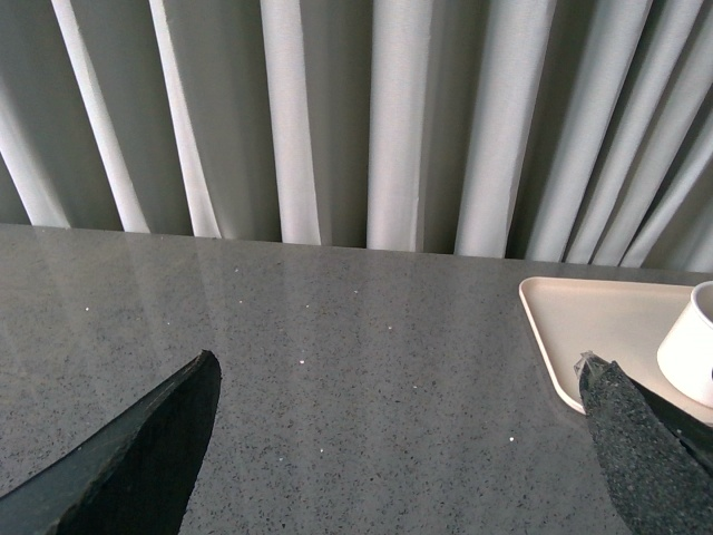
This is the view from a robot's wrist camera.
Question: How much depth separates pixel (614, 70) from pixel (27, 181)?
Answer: 19.1 centimeters.

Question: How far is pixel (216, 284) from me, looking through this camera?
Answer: 57.6 centimeters.

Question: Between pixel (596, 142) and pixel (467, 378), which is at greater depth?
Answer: Pixel (596, 142).

